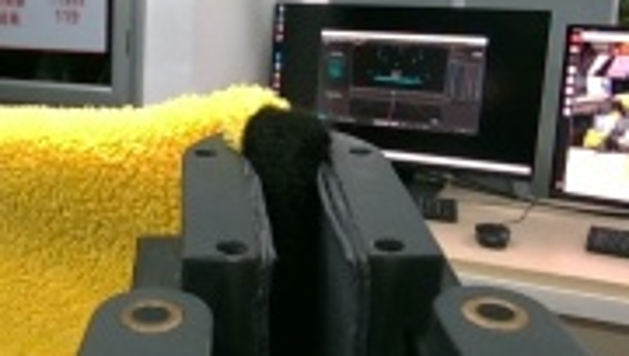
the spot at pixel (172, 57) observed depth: 1.4 meters
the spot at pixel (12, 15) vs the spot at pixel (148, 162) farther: the spot at pixel (12, 15)
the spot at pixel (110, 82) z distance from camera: 1.5 meters
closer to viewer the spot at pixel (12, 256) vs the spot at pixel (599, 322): the spot at pixel (12, 256)
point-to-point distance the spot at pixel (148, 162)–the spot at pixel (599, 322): 1.3 meters
